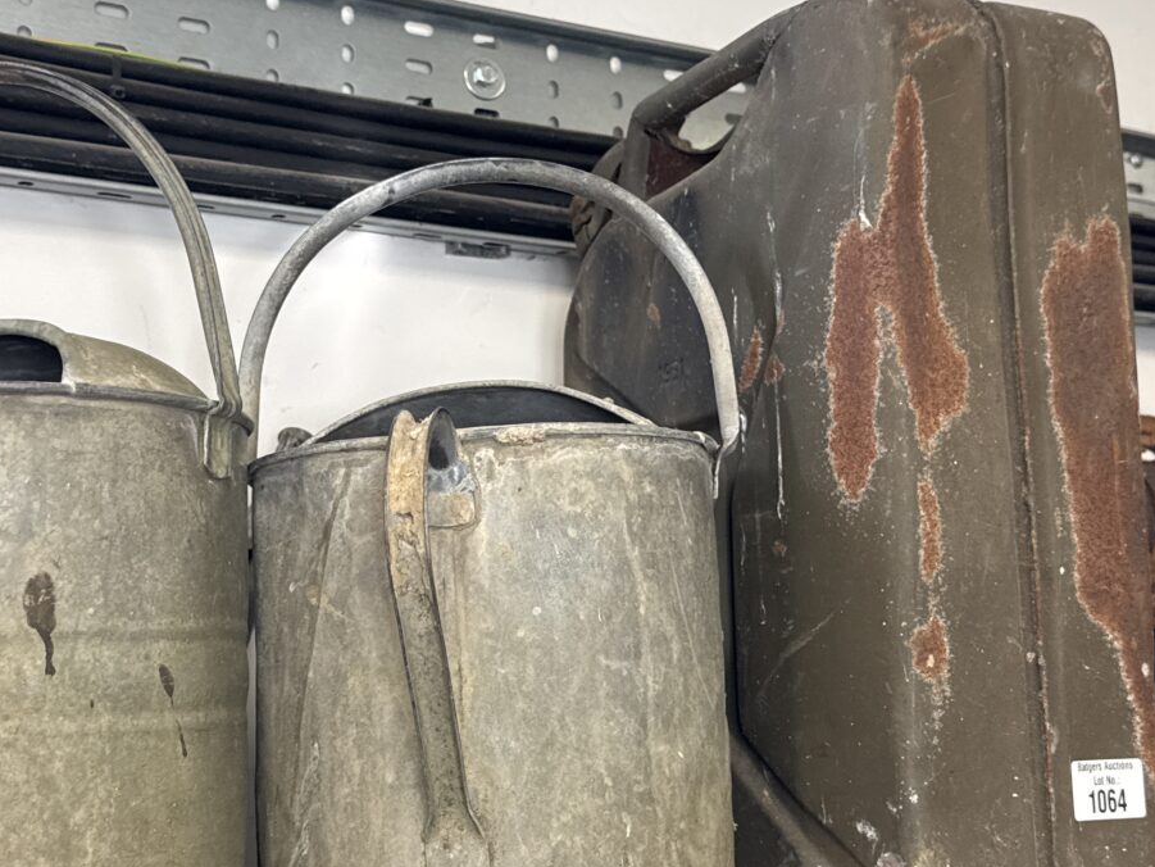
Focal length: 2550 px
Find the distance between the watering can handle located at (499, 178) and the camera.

119.3 centimeters

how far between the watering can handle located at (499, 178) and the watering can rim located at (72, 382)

25.6 centimeters

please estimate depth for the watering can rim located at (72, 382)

102.9 centimeters

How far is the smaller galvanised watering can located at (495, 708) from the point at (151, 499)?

16.4 centimeters

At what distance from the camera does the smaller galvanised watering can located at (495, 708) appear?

103.7 centimeters

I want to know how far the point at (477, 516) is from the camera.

104.4 centimeters

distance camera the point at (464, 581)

104.1 centimeters

